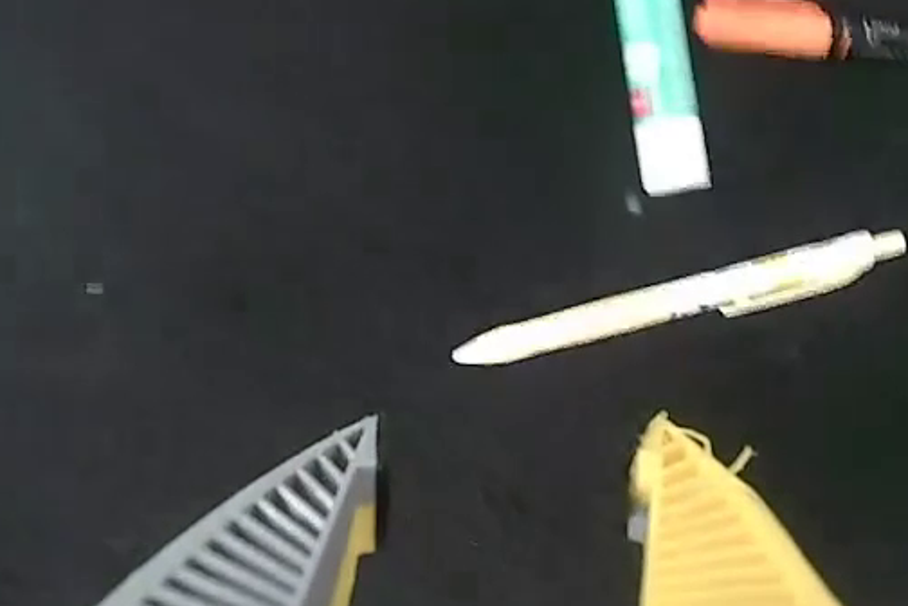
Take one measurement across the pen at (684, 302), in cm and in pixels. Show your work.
Physical span ≈ 14.9 cm
Opposite edges: (457, 363), (907, 244)
Span in pixels = √((907 - 457)² + (363 - 244)²) = 465 px
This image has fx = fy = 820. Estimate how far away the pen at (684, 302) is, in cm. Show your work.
Distance from the camera = focal length × physical span / span in pixels = 820 × 14.9 / 465 = 26.3 cm
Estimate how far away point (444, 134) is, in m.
0.274
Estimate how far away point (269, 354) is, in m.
0.281
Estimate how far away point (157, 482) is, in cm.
28.6
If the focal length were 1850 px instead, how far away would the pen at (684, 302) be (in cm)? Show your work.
Distance from the camera = focal length × physical span / span in pixels = 1850 × 14.9 / 465 = 59.3 cm
